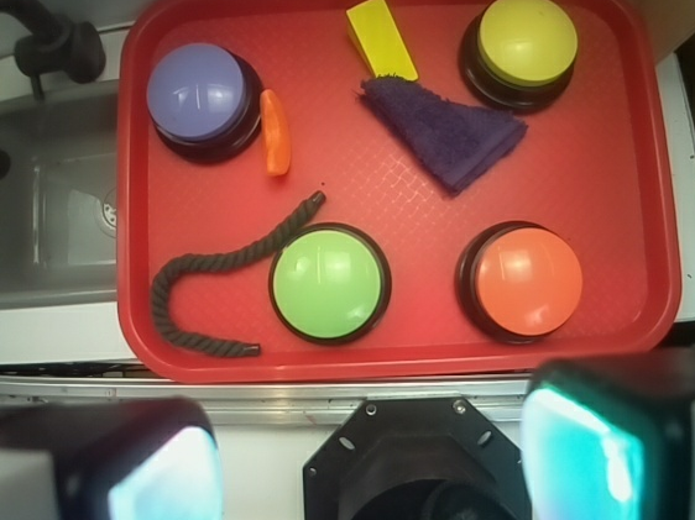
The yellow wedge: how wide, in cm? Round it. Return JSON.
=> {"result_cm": 3}
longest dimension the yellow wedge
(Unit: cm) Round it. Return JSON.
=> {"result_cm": 6}
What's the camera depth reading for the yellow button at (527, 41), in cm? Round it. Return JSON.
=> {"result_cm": 28}
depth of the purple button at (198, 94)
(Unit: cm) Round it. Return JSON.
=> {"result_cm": 28}
